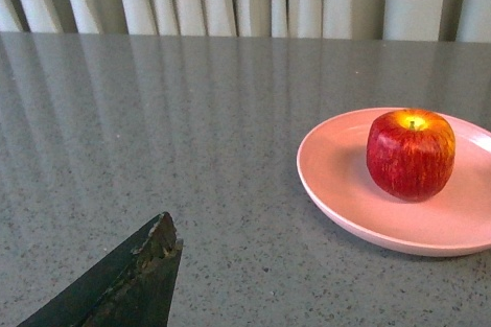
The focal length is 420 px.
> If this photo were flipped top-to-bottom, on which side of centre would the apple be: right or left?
right
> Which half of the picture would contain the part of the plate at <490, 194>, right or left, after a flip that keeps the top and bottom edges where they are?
left
